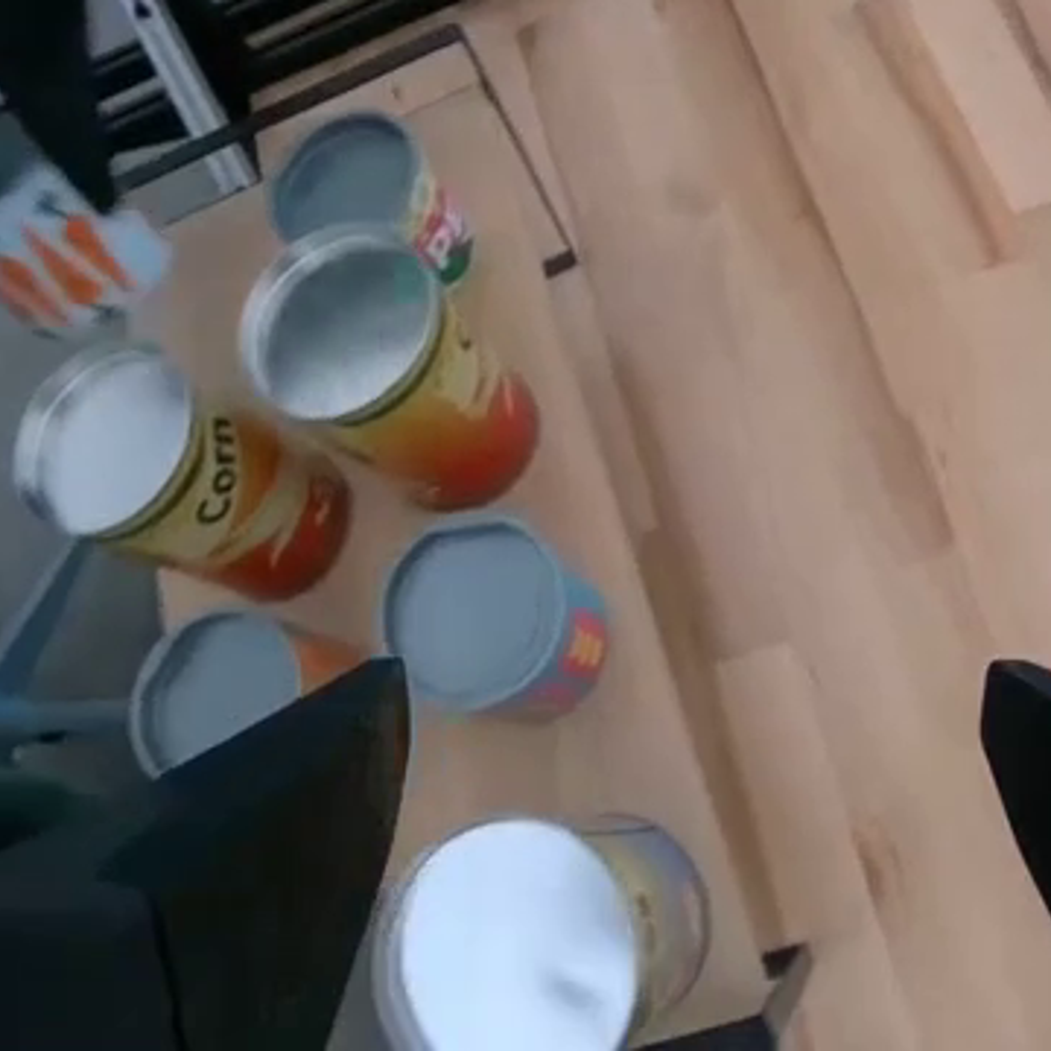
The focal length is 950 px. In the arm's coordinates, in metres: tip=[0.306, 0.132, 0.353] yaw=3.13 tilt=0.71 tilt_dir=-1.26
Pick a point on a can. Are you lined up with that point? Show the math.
Can: pixel (366, 360)
Going straight down, the gripper lands at: (842, 804)
Error right in the picture ≈ -0.123 m
Error up in the picture ≈ 0.123 m
Picture right, in the arm's axes = (cos(yaw), sin(yaw)) = (cos(3.13), sin(3.13)) = (-1.000, 0.012)
Picture up, in the arm's axes = (-sin(yaw), cos(yaw)) = (-0.012, -1.000)
Move = error right × picture right + error up × picture up = -0.123 × (-1.000, 0.012) + 0.123 × (-0.012, -1.000) = (0.122, -0.124) m
Target = tip + move = (0.306, 0.132) + (0.122, -0.124) = (0.428, 0.008) m
Distance to move = √(0.122² + (-0.124)²) = 0.174 m
Lined up (within 0.02 m)? 0.174 ≥ 0.02, so no
